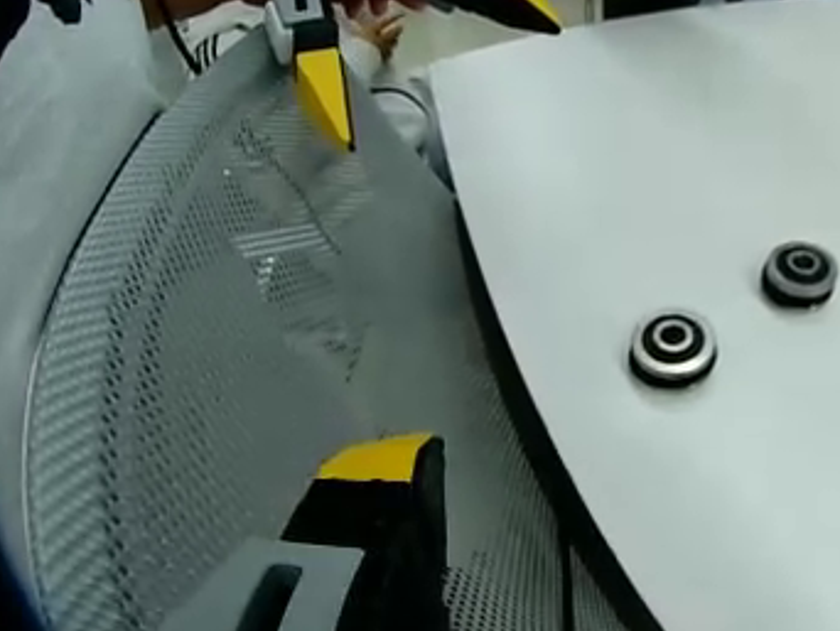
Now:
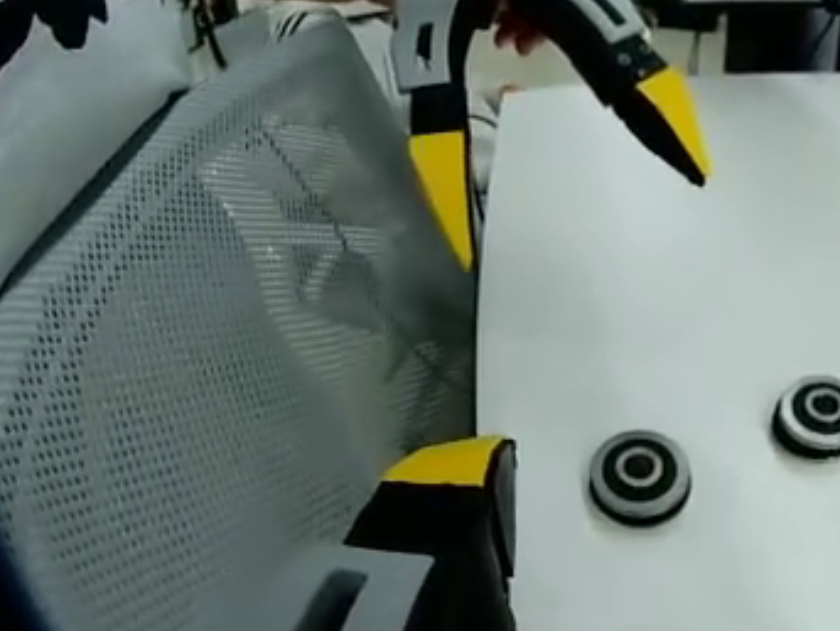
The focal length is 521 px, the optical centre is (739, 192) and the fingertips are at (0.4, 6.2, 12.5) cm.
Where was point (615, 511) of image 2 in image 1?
[658, 378]
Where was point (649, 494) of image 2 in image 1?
[686, 356]
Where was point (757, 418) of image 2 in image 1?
[749, 280]
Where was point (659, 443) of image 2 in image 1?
[684, 315]
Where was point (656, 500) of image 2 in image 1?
[692, 360]
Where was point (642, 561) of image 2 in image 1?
[691, 415]
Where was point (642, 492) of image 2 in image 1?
[680, 355]
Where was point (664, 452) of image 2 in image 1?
[690, 322]
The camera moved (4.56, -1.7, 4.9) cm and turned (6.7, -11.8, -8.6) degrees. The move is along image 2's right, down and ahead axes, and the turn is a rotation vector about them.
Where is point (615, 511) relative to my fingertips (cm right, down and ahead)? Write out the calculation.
Match in image 1: (658, 378)
Lens distortion: too large to triangulate
Estimated depth ≈ 17.8 cm
Right of the camera ≈ -5.0 cm
Down from the camera ≈ 12.9 cm
From the fingertips = (right, down, depth) - fingertips = (-5.0, 12.9, 17.8) - (0.4, 6.2, 12.5) = (-5.4, 6.7, 5.3) cm
Would the fingertips close on that exact spot? no
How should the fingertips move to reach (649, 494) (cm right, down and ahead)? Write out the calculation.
Match in image 1: (686, 356)
Lens distortion: too large to triangulate
Estimated depth ≈ 18.1 cm
Right of the camera ≈ -3.6 cm
Down from the camera ≈ 12.1 cm
From the fingertips = (right, down, depth) - fingertips = (-3.6, 12.1, 18.1) - (0.4, 6.2, 12.5) = (-4.0, 5.9, 5.6) cm
Would the fingertips close on that exact spot? no
